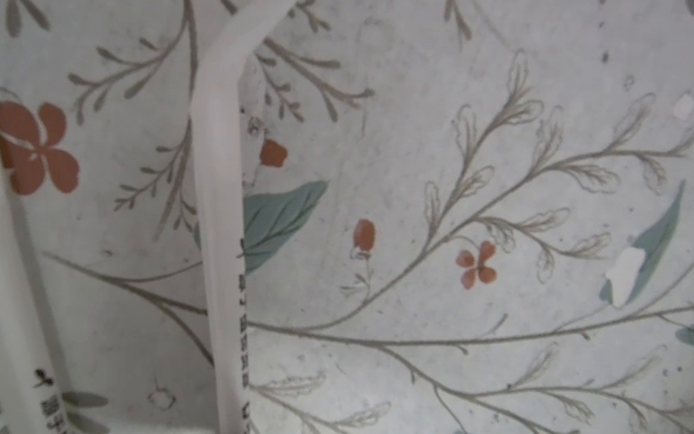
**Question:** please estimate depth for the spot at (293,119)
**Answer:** 90 millimeters

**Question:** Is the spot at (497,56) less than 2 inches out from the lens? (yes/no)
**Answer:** No

